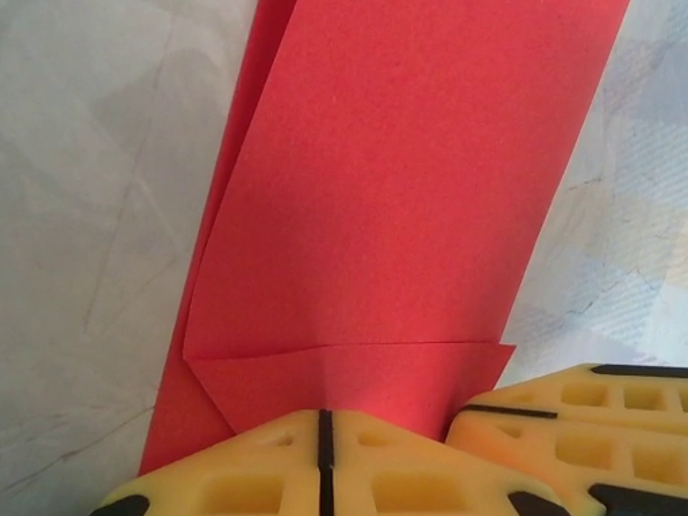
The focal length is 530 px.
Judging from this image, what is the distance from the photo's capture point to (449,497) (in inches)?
2.76

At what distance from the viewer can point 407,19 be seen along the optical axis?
0.252 ft

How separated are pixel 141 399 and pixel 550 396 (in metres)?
0.097

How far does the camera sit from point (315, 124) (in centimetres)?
7.1

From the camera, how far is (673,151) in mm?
204

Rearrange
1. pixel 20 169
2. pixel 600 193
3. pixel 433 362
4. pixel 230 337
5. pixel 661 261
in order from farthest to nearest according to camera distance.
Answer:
pixel 661 261 → pixel 600 193 → pixel 433 362 → pixel 230 337 → pixel 20 169

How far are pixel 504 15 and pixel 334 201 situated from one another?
48 millimetres

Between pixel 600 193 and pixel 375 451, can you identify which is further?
pixel 600 193

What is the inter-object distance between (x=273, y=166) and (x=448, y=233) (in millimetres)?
47

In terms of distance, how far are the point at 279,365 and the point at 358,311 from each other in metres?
0.018

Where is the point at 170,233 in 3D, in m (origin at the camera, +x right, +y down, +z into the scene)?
(-0.020, -0.003, 0.061)

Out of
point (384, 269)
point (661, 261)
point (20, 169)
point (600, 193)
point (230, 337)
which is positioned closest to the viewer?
point (20, 169)

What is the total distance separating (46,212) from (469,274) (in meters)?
0.087

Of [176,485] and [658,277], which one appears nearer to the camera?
[176,485]

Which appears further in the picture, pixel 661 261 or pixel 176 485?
pixel 661 261

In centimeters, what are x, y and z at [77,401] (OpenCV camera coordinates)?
(-3.0, 1.6, 6.0)

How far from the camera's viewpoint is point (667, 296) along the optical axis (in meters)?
0.290

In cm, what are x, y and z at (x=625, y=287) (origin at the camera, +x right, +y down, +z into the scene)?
(11.3, 1.2, 21.8)

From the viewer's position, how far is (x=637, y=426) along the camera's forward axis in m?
0.113

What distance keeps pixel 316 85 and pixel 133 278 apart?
34 millimetres

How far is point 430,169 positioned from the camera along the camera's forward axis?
9.3 cm

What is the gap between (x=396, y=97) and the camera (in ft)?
0.266

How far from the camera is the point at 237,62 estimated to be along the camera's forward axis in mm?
60
